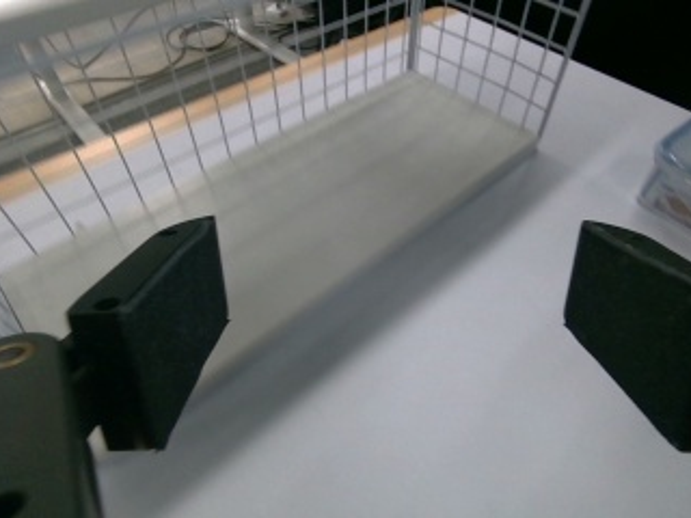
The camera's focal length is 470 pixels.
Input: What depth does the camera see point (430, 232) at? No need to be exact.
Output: Around 34 centimetres.
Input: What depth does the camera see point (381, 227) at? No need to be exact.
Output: Around 33 centimetres.
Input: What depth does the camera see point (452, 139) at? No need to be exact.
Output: Around 39 centimetres.
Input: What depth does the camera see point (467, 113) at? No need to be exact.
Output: Around 42 centimetres.
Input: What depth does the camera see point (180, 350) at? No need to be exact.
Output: Around 9 centimetres.
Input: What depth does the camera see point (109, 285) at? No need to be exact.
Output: Around 8 centimetres.
